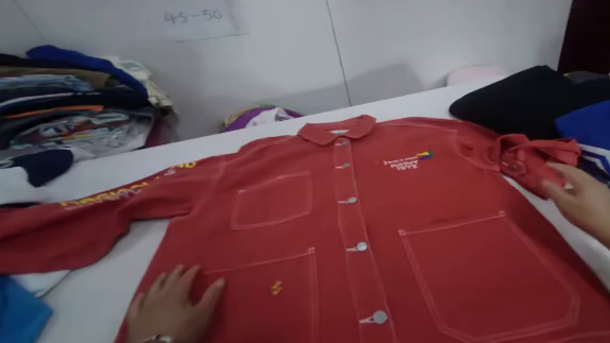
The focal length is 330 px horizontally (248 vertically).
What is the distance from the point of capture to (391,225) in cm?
54.3

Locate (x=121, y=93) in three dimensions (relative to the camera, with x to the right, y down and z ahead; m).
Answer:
(-0.584, -0.351, 1.200)

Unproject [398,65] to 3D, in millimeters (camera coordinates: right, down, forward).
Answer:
(479, -723, 1565)

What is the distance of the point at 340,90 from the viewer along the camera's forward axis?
163.4 cm

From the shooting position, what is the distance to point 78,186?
82.8cm

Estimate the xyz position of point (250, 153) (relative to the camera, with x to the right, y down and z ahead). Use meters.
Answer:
(-0.119, -0.062, 0.822)

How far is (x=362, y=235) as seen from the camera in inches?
21.38

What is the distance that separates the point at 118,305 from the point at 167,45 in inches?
48.59

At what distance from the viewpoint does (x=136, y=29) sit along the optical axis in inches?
50.94

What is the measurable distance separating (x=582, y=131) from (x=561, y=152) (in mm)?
87

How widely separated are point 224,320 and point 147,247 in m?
0.236

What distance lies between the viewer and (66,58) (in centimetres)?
126.0

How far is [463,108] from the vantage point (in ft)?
2.615

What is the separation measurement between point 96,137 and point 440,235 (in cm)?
114.8

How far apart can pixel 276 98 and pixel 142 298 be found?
128.0 centimetres

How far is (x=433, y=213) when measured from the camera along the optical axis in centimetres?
53.8

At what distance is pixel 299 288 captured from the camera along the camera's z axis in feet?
1.643
